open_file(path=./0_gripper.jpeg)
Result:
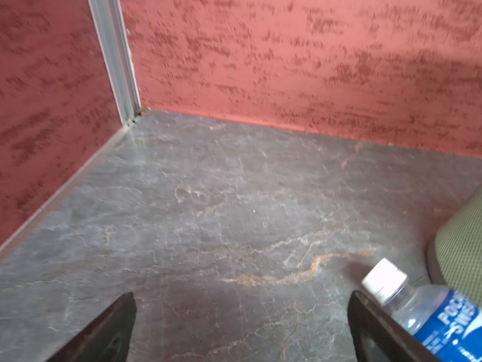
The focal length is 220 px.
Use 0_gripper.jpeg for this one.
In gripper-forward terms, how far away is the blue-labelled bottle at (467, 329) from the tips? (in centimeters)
2.2 cm
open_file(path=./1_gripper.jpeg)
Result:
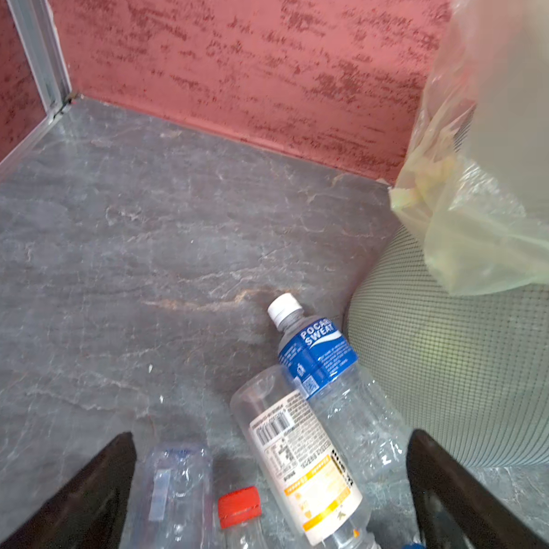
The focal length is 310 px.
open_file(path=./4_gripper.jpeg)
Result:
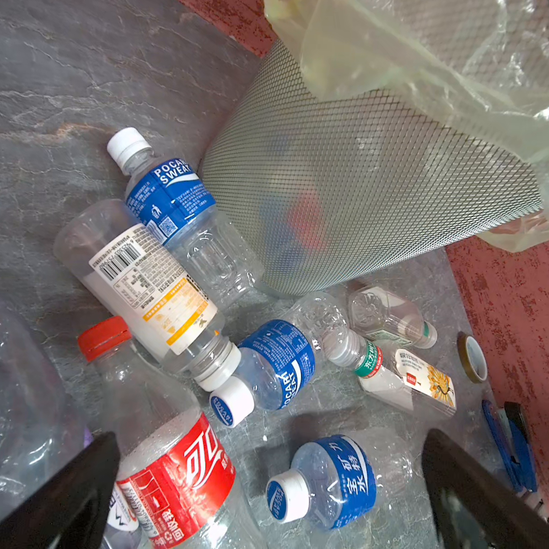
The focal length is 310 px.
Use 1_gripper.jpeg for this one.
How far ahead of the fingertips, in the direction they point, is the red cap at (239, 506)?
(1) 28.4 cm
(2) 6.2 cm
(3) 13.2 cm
2
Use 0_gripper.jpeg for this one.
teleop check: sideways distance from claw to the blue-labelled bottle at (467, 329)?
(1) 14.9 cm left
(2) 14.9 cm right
2
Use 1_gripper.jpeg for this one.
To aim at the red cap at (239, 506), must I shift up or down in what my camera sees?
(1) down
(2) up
1
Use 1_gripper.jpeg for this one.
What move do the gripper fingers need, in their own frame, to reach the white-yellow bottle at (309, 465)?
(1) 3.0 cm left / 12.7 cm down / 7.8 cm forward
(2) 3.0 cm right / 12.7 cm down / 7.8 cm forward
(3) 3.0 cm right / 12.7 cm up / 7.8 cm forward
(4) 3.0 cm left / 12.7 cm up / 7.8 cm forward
2
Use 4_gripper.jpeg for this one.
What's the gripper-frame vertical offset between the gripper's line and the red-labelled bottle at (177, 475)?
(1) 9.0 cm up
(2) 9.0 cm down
2
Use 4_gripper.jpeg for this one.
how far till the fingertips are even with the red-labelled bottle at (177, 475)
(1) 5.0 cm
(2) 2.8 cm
1
